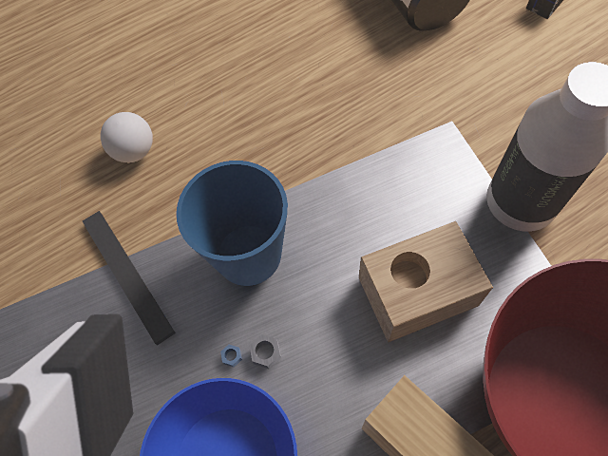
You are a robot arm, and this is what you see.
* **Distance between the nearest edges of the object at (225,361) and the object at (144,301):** 0.037 m
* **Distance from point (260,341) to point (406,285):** 0.106 m
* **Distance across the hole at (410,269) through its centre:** 0.026 m
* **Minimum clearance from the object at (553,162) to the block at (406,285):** 0.045 m
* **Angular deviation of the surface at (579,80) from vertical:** 90°
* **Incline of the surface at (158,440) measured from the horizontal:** 71°
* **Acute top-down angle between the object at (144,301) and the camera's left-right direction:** 55°
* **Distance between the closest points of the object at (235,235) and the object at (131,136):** 0.088 m
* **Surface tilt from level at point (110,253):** 0°
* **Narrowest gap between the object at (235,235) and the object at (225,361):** 0.044 m
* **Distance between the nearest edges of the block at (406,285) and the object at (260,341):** 0.071 m
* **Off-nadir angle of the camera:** 25°
